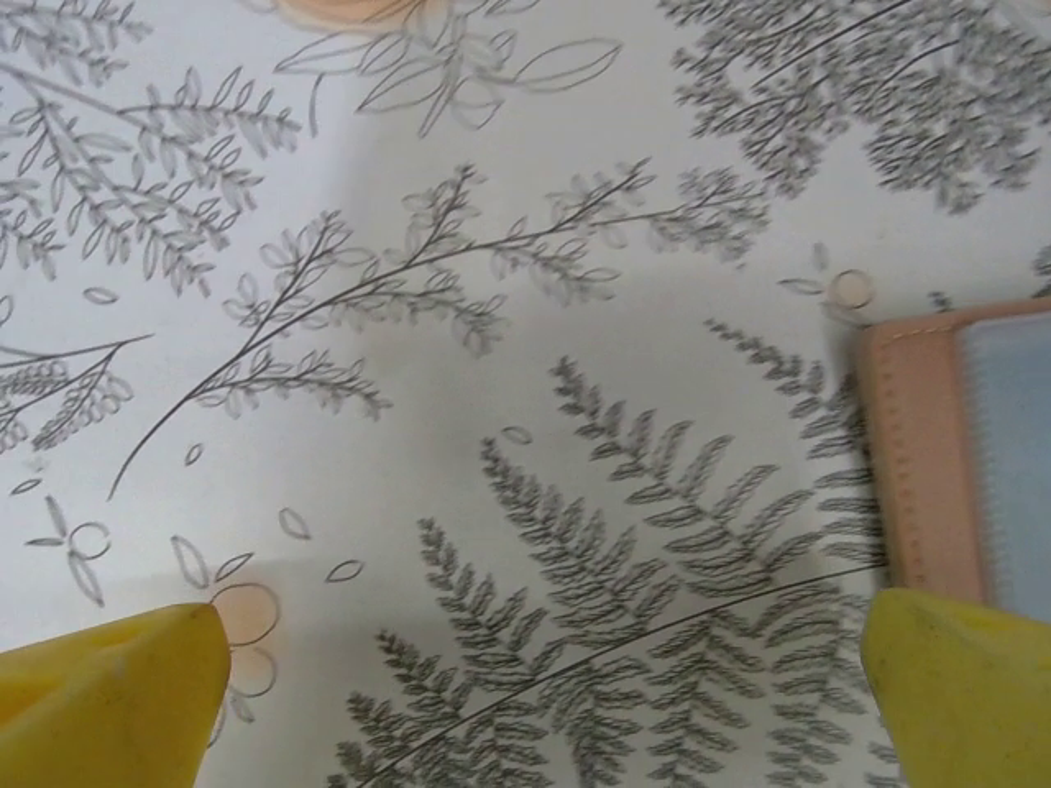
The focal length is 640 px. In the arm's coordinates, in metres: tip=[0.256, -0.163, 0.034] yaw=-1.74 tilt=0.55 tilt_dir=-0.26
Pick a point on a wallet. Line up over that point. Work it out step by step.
Wallet: at (954, 381)
Where the gripper would land: (536, 598)
Error right in the image ≈ 0.077 m
Error up in the image ≈ 0.037 m
Image right, in the arm's axes = (cos(yaw), sin(yaw)) = (cos(-1.74), sin(-1.74)) = (-0.168, -0.986)
Image up, in the arm's axes = (-sin(yaw), cos(yaw)) = (0.986, -0.168)
Move = error right * image right + error up * image up = 0.077 * (-0.168, -0.986) + 0.037 * (0.986, -0.168) = (0.024, -0.082) m
New position = tip + move = (0.256, -0.163) + (0.024, -0.082) = (0.280, -0.245) m
Length of the move = sqrt(0.024^2 + (-0.082)^2) = 0.085 m
Already lined up (within 0.02 m)? 0.085 >= 0.02, so no
